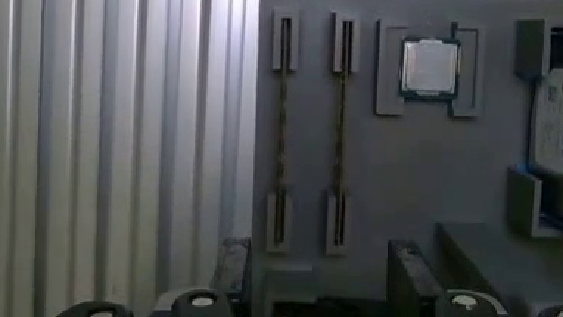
Straight-line distance, the CPU @ column 429, row 70 to the gray fixture @ column 410, row 173? Measure in meters. Return JSON. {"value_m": 0.067}
How broad is the CPU? Measure in meters. Return JSON. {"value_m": 0.034}
Find the distance between the CPU and the camera. Measure in meters. Return JSON. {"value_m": 0.351}
I'd like the distance from the camera to the ram. Measure in meters. Return JSON. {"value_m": 0.363}
